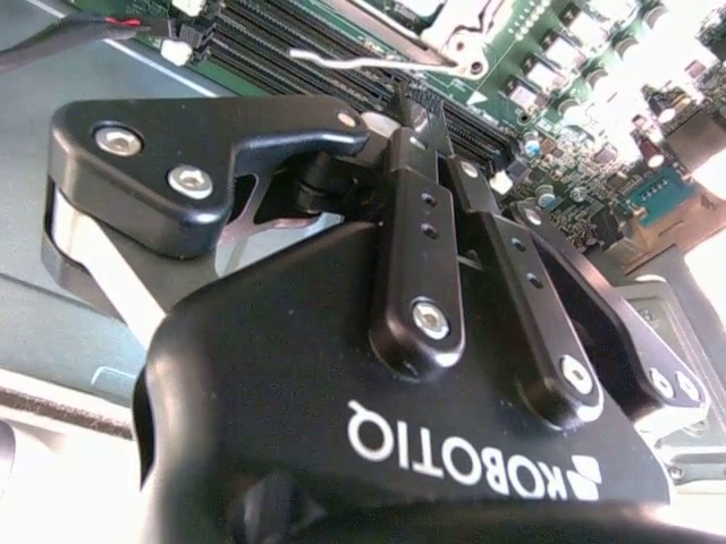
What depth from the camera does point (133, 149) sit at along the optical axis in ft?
0.230

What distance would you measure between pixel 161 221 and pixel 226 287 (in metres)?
0.015

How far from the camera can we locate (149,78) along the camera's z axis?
0.182m

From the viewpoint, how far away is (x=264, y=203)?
0.105m

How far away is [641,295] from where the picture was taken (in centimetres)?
19.2

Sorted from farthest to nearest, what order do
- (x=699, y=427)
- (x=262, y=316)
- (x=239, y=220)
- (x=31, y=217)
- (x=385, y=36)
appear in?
(x=385, y=36) > (x=699, y=427) > (x=31, y=217) > (x=239, y=220) > (x=262, y=316)

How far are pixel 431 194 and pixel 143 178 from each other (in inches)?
2.12

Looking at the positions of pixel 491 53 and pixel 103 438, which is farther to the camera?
pixel 491 53

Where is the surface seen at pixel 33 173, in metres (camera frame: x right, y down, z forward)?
(-0.096, -0.028, 0.130)

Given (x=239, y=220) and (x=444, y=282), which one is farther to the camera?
(x=239, y=220)

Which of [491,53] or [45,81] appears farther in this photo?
[491,53]

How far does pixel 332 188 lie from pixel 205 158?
36mm

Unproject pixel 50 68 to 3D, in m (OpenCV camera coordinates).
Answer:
(-0.111, -0.072, 0.159)

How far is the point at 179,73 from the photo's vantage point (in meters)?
0.189

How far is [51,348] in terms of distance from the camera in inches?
4.02

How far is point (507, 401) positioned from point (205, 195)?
0.181 feet

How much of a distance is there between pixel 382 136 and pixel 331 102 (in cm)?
1.6

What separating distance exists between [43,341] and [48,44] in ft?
0.291

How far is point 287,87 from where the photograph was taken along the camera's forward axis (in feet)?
0.630

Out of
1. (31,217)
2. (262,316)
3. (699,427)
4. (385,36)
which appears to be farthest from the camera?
(385,36)

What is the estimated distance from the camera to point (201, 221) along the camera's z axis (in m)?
0.067

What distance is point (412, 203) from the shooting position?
0.087 m

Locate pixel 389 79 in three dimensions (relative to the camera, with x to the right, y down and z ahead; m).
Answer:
(0.011, -0.079, 0.186)
